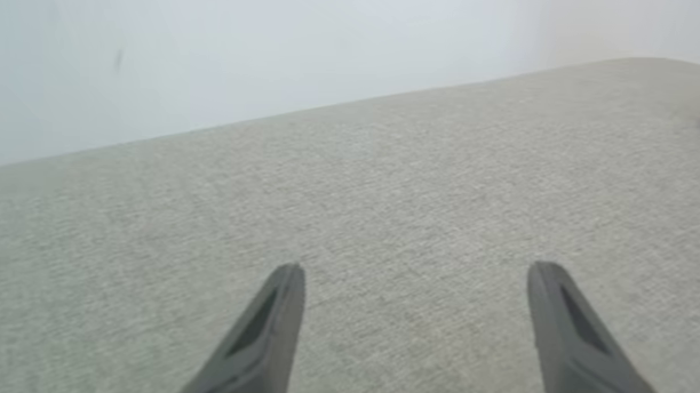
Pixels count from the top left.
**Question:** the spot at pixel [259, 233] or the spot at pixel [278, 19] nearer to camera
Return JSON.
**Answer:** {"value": "spot at pixel [259, 233]"}

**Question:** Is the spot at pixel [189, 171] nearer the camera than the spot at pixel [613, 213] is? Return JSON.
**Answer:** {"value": false}

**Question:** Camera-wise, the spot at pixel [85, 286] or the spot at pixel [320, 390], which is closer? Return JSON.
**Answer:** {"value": "spot at pixel [320, 390]"}

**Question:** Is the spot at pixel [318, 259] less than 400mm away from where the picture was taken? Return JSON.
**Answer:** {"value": true}

